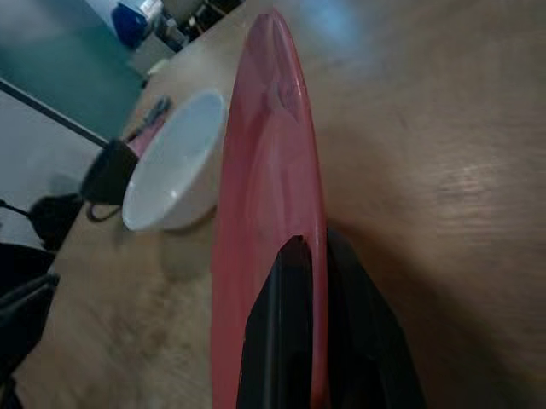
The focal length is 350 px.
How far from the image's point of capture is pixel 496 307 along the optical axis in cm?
12.7

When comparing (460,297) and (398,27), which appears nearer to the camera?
(460,297)

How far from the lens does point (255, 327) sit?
0.070 meters

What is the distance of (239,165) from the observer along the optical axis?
20.4cm

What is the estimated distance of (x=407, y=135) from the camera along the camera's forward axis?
0.638 feet

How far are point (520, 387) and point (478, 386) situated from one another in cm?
1.2

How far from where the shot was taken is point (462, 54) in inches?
7.73

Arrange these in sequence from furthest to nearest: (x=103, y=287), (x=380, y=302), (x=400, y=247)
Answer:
1. (x=103, y=287)
2. (x=400, y=247)
3. (x=380, y=302)

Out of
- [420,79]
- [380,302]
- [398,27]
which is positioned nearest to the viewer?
[380,302]

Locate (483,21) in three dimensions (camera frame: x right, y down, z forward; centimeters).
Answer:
(12.1, -10.3, 19.8)

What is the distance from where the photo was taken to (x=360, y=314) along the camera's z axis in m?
0.069

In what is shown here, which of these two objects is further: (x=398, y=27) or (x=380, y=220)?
(x=398, y=27)

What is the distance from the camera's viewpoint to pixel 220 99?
0.966 ft

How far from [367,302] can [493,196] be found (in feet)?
0.353

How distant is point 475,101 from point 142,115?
0.650 metres

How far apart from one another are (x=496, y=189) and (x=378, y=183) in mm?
58

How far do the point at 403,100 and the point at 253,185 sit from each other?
0.348 feet

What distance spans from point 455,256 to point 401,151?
6.9 centimetres

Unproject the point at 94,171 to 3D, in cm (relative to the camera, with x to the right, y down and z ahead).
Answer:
(-23.0, -3.7, 44.5)

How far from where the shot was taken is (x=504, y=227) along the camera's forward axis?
137 mm

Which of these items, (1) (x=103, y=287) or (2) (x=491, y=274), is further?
(1) (x=103, y=287)

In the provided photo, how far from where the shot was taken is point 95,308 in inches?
15.76

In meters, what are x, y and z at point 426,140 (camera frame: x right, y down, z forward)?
(0.082, -0.032, 0.184)
